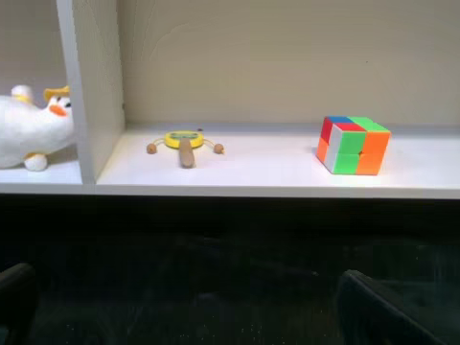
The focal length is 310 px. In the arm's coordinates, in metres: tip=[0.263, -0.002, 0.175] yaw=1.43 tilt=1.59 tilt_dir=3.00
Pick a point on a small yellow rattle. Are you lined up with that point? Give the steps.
Small yellow rattle: at (186, 147)
Where the gripper would land if lowered vertically: below the image
Gap right in the image ≈ -0.006 m
Gap up in the image ≈ 0.275 m
Image right, in the arm's axes = (cos(yaw), sin(yaw)) = (cos(1.43), sin(1.43)) = (0.140, 0.990)
Image up, in the arm's axes = (-sin(yaw), cos(yaw)) = (-0.990, 0.140)
Move = gap right · image right + gap up · image up = -0.006 · (0.140, 0.990) + 0.275 · (-0.990, 0.140) = (-0.273, 0.033) m
Target = tip + move = (0.263, -0.002) + (-0.273, 0.033) = (-0.010, 0.031) m
Distance to move = √((-0.273)² + 0.033²) = 0.275 m
Lined up (within 0.02 m)? 0.275 ≥ 0.02, so no
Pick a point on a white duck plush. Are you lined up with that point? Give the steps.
White duck plush: at (11, 129)
Where the gripper would land if lowered vertically: below the image
Gap right in the image ≈ -0.175 m
Gap up in the image ≈ 0.217 m
Image right, in the arm's axes = (cos(yaw), sin(yaw)) = (cos(1.43), sin(1.43)) = (0.140, 0.990)
Image up, in the arm's axes = (-sin(yaw), cos(yaw)) = (-0.990, 0.140)
Move = gap right · image right + gap up · image up = -0.175 · (0.140, 0.990) + 0.217 · (-0.990, 0.140) = (-0.239, -0.143) m
Target = tip + move = (0.263, -0.002) + (-0.239, -0.143) = (0.024, -0.145) m
Distance to move = √((-0.239)² + (-0.143)²) = 0.279 m
Lined up (within 0.02 m)? 0.279 ≥ 0.02, so no
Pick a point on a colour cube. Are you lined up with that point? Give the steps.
Colour cube: at (353, 144)
Where the gripper would land if lowered vertically: below the image
Gap right in the image ≈ 0.165 m
Gap up in the image ≈ 0.224 m
Image right, in the arm's axes = (cos(yaw), sin(yaw)) = (cos(1.43), sin(1.43)) = (0.140, 0.990)
Image up, in the arm's axes = (-sin(yaw), cos(yaw)) = (-0.990, 0.140)
Move = gap right · image right + gap up · image up = 0.165 · (0.140, 0.990) + 0.224 · (-0.990, 0.140) = (-0.199, 0.195) m
Target = tip + move = (0.263, -0.002) + (-0.199, 0.195) = (0.064, 0.193) m
Distance to move = √((-0.199)² + 0.195²) = 0.279 m
Lined up (within 0.02 m)? 0.279 ≥ 0.02, so no
